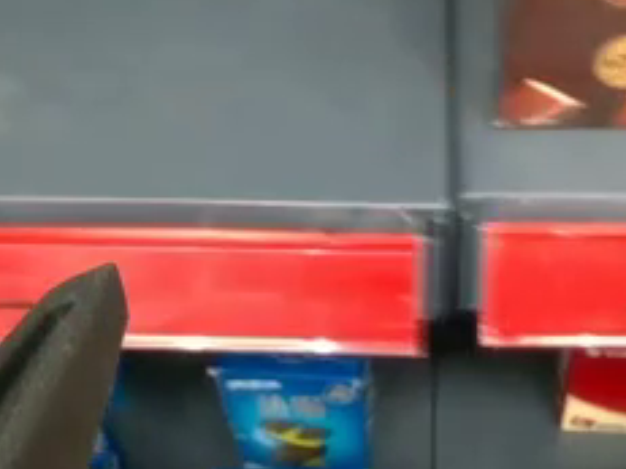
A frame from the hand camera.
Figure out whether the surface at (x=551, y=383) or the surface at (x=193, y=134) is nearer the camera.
The surface at (x=193, y=134).
